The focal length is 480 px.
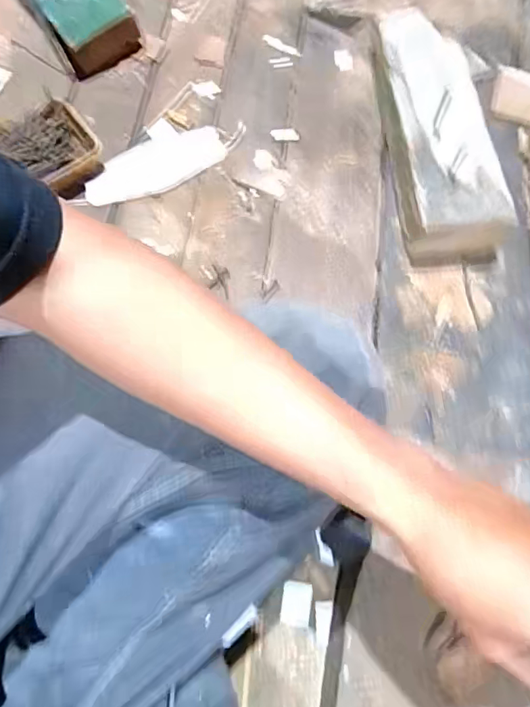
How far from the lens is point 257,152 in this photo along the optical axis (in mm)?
670

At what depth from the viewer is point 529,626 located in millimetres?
209

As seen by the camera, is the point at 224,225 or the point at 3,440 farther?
the point at 224,225

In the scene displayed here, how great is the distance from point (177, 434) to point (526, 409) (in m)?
0.42

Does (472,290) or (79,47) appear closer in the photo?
(472,290)

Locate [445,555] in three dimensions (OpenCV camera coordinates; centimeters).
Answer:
(8.4, 9.3, 22.8)

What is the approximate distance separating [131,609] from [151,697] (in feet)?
0.21

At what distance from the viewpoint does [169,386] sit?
0.765 feet

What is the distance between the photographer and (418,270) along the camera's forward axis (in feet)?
1.98

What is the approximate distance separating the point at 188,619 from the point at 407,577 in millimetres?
176

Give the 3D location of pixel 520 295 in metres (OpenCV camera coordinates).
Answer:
(0.318, -0.074, 0.594)

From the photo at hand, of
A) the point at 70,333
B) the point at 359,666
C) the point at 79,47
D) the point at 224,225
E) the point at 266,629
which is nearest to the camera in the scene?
the point at 70,333

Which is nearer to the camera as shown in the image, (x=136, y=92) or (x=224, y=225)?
(x=224, y=225)

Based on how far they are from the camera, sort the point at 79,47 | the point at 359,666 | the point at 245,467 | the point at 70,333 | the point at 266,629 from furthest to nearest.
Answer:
1. the point at 79,47
2. the point at 266,629
3. the point at 359,666
4. the point at 245,467
5. the point at 70,333

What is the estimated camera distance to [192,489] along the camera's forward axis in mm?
303

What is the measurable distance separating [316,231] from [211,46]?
1.232 ft

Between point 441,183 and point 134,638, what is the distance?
548mm

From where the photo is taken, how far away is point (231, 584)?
34.8cm

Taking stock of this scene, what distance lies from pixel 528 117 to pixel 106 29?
2.115 ft

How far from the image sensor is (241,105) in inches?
27.56

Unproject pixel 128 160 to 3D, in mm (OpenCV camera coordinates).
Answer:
(-195, -277, 669)

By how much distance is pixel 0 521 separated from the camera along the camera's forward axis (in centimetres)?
29.3

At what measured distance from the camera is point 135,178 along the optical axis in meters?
0.65
